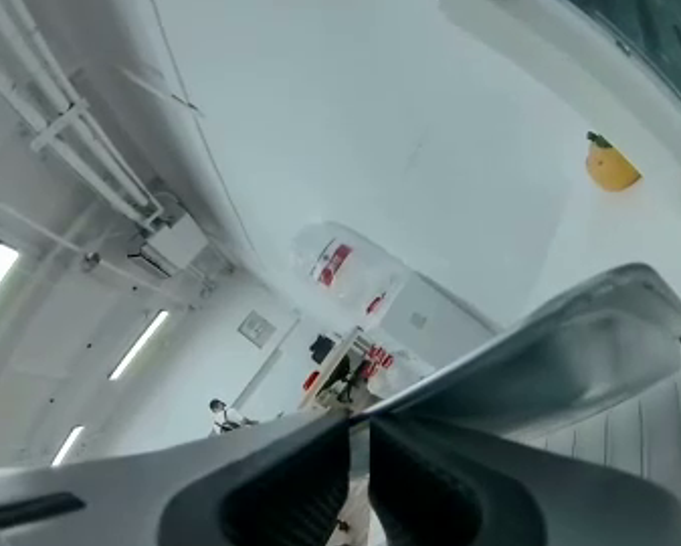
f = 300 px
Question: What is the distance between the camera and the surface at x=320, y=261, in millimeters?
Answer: about 1287 millimeters

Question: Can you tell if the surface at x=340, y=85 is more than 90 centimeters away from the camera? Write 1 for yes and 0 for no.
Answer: 0

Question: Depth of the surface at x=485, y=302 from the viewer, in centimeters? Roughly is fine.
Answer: about 107 centimeters

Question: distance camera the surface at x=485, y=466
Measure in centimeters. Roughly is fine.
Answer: about 6 centimeters

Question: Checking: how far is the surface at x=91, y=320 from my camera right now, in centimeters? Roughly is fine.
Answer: about 341 centimeters

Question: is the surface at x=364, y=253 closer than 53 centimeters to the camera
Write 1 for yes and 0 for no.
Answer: 0

